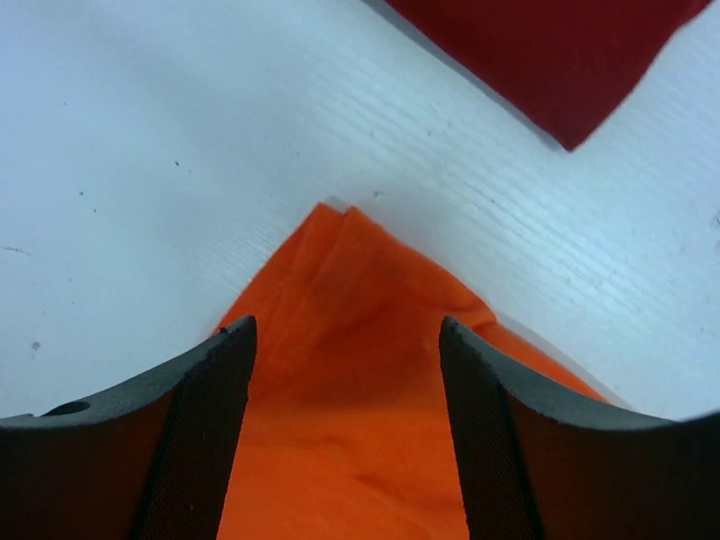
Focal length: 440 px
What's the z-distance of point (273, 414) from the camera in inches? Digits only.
7.9
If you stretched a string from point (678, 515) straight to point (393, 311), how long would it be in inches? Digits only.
5.6
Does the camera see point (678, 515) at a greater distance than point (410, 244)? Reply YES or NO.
NO.
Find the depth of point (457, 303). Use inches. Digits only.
7.2
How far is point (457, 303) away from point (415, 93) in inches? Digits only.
3.4
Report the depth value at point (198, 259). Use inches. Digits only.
7.8
